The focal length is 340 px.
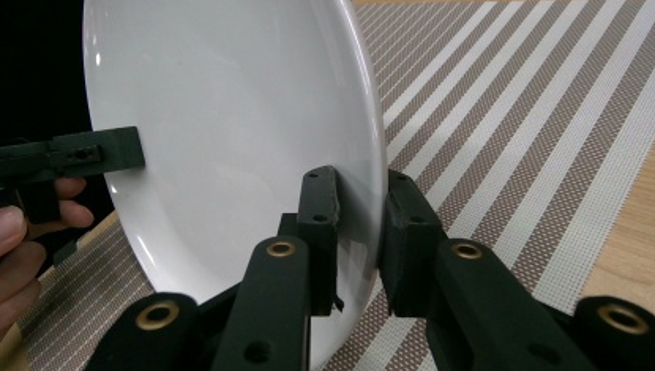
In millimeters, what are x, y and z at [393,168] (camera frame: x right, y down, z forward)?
(42, -11, 220)

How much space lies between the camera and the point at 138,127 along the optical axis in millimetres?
201

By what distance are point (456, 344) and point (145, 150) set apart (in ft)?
0.65

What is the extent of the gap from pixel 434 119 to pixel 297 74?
15.6 centimetres

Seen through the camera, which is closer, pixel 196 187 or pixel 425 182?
pixel 196 187

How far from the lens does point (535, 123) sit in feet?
0.67

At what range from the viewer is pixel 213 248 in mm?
181

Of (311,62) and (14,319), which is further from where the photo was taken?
(14,319)

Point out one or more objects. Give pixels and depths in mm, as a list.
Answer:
- placemat [505, 116]: 216 mm

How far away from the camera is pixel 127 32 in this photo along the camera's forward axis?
0.18 metres

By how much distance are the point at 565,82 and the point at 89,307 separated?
1.155 ft

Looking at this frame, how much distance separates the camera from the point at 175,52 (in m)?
0.17

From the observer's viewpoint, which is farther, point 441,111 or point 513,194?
point 441,111

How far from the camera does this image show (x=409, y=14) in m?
0.35

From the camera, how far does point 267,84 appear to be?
12.2 centimetres

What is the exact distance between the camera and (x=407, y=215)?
0.08 meters

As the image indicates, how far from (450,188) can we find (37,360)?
28.4 cm

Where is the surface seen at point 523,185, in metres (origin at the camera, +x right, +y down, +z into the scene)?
(0.103, 0.000, 0.181)
